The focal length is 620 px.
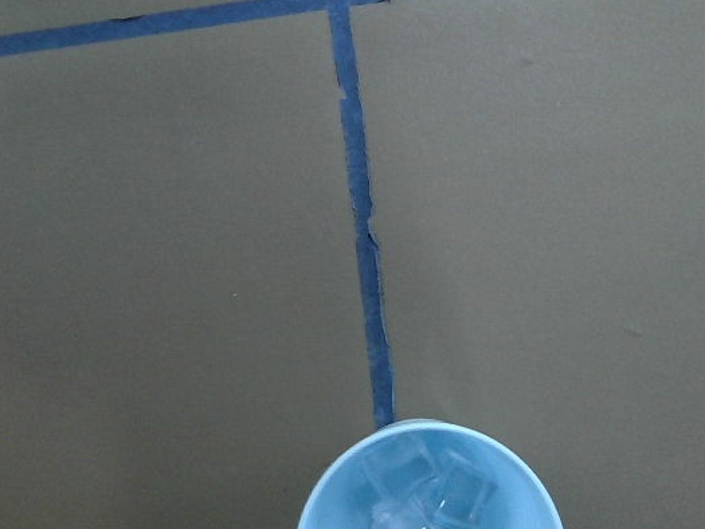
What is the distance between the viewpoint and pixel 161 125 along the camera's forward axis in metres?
0.280

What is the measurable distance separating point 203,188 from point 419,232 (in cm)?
9.6

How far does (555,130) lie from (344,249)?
10.4 cm

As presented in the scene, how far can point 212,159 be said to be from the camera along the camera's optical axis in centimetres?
27.6

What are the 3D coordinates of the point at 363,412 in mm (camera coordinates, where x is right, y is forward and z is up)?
(5, 260, -62)

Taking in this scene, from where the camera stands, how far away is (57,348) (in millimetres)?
273

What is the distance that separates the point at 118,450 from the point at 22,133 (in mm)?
147

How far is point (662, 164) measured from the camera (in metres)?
0.259

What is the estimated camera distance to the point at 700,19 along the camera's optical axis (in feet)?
0.867

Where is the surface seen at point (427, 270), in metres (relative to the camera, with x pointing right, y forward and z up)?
(0.032, 0.263, -0.003)

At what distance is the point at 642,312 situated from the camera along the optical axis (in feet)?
0.834

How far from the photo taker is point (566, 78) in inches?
10.49

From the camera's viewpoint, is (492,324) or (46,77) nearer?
(492,324)

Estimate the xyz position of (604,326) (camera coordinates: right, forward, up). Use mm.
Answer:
(105, 255, -26)

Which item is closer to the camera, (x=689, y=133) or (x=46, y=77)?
(x=689, y=133)

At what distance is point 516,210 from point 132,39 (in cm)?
18.7

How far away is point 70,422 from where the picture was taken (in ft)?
0.885

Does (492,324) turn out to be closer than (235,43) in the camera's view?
Yes

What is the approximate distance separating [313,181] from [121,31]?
0.112 meters

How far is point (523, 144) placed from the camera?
0.265 meters

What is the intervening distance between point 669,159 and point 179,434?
0.783 feet
